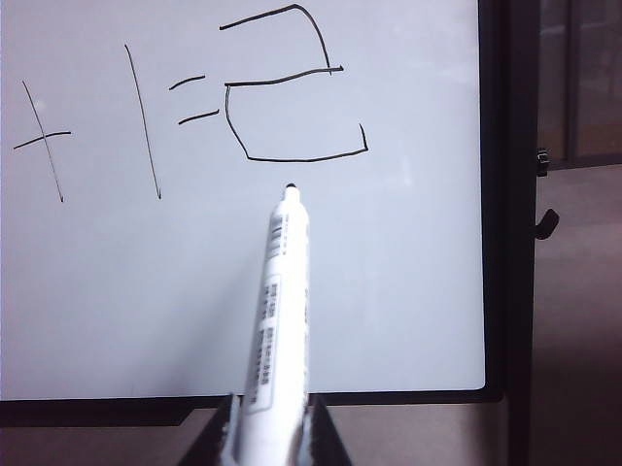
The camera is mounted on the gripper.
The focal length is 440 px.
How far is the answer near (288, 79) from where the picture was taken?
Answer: About 13.6 inches.
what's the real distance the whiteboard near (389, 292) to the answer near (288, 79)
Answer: About 8.2 inches.
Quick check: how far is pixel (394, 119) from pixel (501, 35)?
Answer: About 3.6 inches.
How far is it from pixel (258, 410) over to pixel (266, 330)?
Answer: About 0.9 inches.
